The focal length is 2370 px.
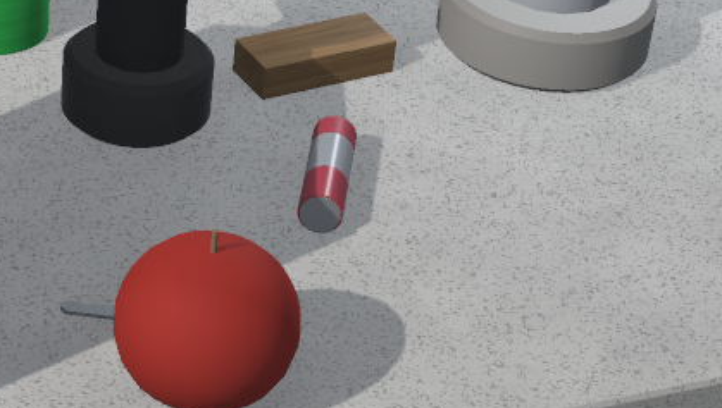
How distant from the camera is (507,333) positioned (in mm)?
1034

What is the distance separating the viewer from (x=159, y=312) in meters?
0.926

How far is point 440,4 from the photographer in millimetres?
1238

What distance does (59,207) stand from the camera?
3.537ft

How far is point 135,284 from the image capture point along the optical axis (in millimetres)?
938

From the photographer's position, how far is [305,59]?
117.6 cm

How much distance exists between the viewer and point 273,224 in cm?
108.5

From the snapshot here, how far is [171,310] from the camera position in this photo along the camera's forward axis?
3.032ft
